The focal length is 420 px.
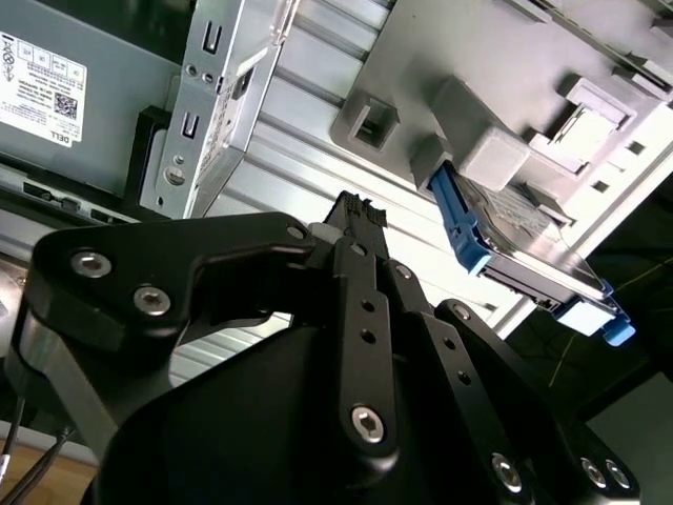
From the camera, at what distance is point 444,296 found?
44.1cm

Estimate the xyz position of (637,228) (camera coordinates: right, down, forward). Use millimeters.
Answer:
(916, -65, 1245)

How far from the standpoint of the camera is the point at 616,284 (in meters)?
1.37

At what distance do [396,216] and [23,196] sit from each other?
284 millimetres

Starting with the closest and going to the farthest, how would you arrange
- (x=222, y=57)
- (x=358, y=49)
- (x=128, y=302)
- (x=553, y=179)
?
(x=128, y=302) → (x=222, y=57) → (x=358, y=49) → (x=553, y=179)

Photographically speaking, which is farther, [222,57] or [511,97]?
[511,97]

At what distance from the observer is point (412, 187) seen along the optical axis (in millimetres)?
376

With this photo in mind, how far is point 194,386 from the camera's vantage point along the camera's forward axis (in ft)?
0.22

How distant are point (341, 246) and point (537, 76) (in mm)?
280

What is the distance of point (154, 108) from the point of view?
0.615 ft

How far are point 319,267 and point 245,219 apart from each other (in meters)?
0.02

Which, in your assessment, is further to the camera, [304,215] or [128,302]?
[304,215]

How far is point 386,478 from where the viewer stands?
6.4 cm

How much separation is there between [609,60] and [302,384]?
1.150ft

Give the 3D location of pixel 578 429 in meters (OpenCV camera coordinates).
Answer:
(0.053, 0.039, 0.089)

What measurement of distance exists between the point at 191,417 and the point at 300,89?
0.31 m

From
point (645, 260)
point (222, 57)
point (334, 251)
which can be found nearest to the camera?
point (334, 251)

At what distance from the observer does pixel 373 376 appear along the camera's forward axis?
0.07m

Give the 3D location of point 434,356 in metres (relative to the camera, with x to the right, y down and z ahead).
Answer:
(0.021, 0.022, 0.088)

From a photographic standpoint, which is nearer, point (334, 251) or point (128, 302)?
point (128, 302)

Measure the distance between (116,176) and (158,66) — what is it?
2.41 inches

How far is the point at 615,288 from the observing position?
4.519 feet

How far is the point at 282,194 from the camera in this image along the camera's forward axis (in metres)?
0.39
